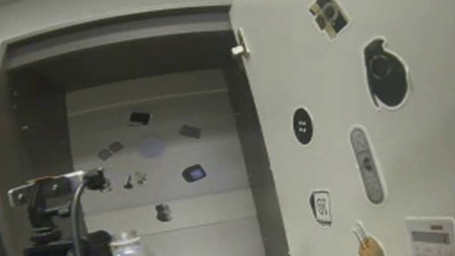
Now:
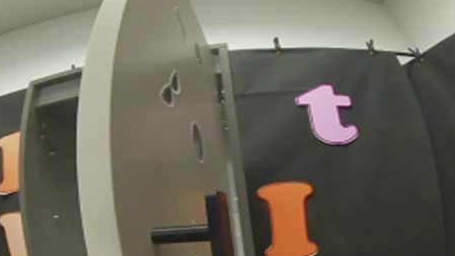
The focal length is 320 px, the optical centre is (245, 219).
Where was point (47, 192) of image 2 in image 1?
[23, 173]
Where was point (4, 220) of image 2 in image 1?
out of view
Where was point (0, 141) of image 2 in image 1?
out of view
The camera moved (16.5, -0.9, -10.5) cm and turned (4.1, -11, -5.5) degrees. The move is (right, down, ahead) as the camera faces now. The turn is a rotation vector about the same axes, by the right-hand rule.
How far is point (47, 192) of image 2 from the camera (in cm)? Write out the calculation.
Match in image 1: (23, 173)
Lens distortion: too large to triangulate
Depth by eye ≈ 59.0 cm
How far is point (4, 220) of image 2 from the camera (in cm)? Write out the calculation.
Match in image 1: out of view, so can't triangulate
Depth by eye ≈ 103.2 cm
